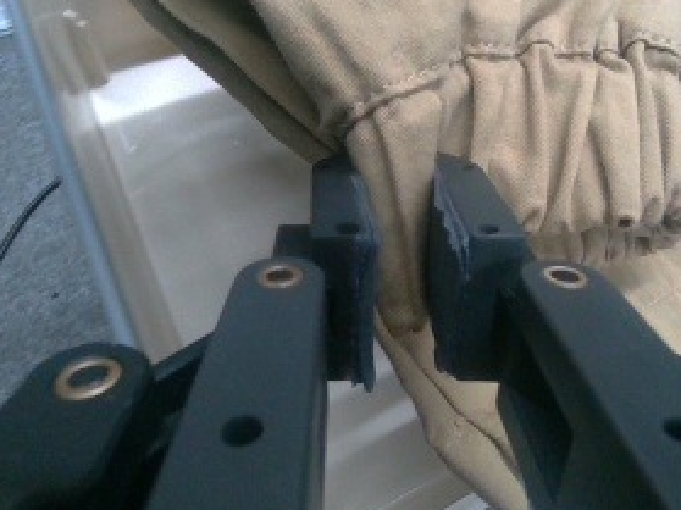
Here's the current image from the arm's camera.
Q1. Estimate the depth separation of pixel (28,96) relative to pixel (621,145). I need it in cm. Just the number.
A1. 100.6

Q2. Estimate the depth separation of pixel (142,135) relative to pixel (286,255). I need it in cm. Just the number.
A2. 16.2

Q3. Estimate the depth separation of pixel (469,403) relative to pixel (447,255). I need it in cm. Just the number.
A3. 2.2

Q4. What distance is pixel (6,40) from the camera at? I need it in cm. Just the number.
A4. 118.5

